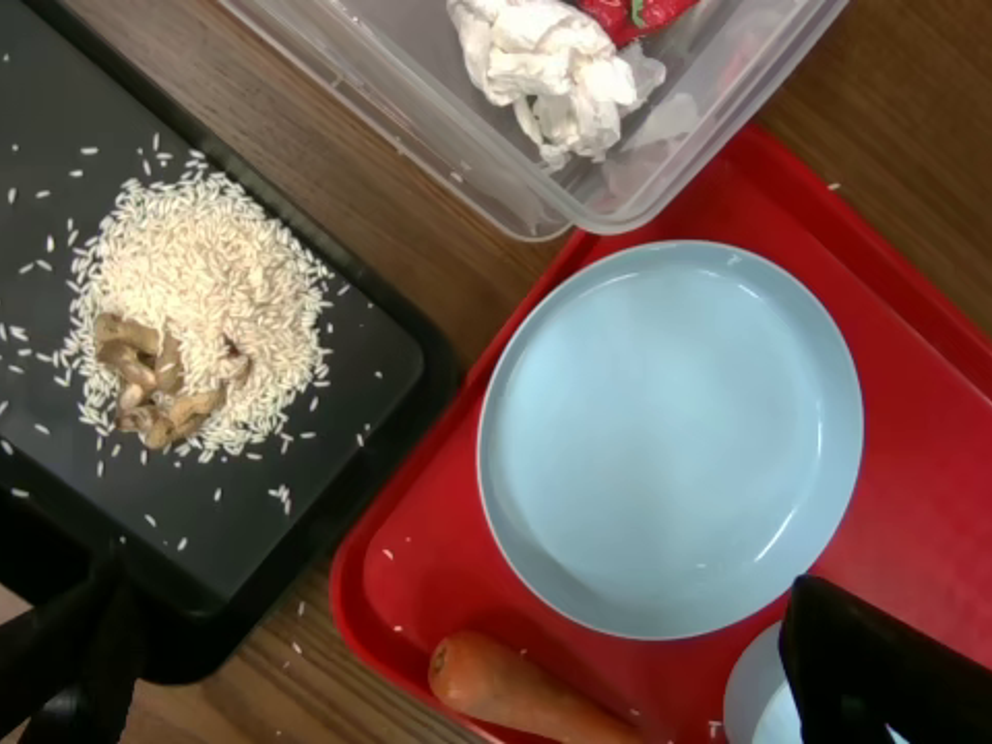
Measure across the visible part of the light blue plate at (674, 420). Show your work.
Physical span ≈ 18.7 cm
Opposite edges: (525, 583), (813, 295)
Apparent span = √((813 − 525)² + (583 − 295)²) = 407 px
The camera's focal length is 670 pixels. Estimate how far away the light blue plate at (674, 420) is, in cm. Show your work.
Depth = focal length × physical span ÷ apparent span = 670 × 18.7 ÷ 407 = 30.8 cm
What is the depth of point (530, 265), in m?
0.309
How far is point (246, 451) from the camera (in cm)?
30.1
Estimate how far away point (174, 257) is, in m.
0.283
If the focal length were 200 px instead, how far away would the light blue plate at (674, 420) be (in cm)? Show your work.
Depth = focal length × physical span ÷ apparent span = 200 × 18.7 ÷ 407 = 9.2 cm
